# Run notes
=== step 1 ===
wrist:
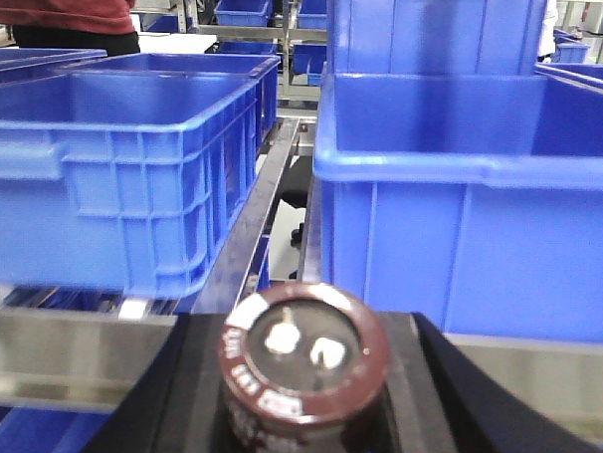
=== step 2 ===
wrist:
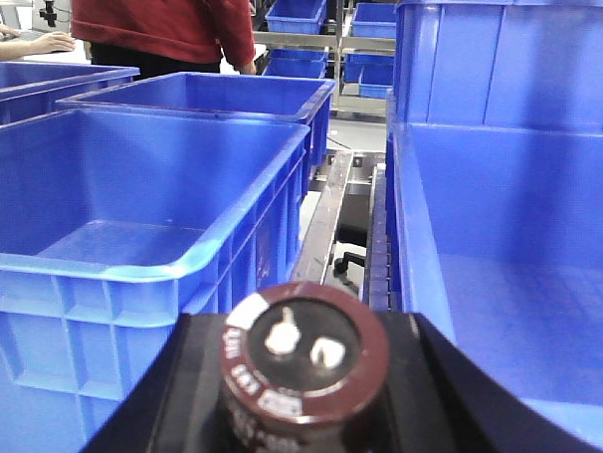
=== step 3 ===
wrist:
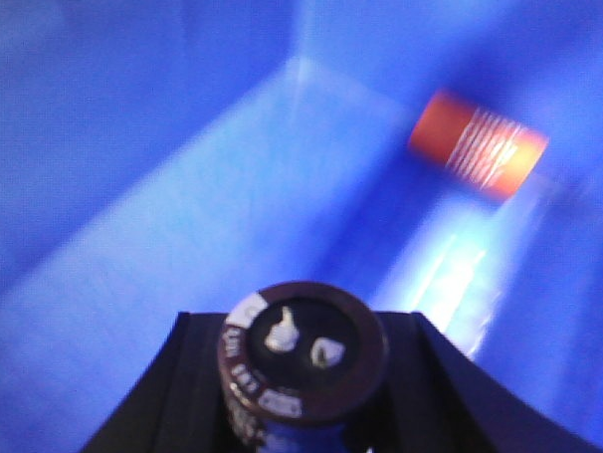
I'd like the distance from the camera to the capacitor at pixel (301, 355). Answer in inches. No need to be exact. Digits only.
3
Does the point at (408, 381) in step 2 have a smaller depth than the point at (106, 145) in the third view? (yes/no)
yes
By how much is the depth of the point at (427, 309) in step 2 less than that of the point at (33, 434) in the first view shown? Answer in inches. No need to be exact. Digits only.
24
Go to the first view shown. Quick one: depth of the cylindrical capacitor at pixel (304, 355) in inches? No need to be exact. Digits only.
3
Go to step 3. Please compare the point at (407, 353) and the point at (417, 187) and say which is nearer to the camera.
point at (407, 353)
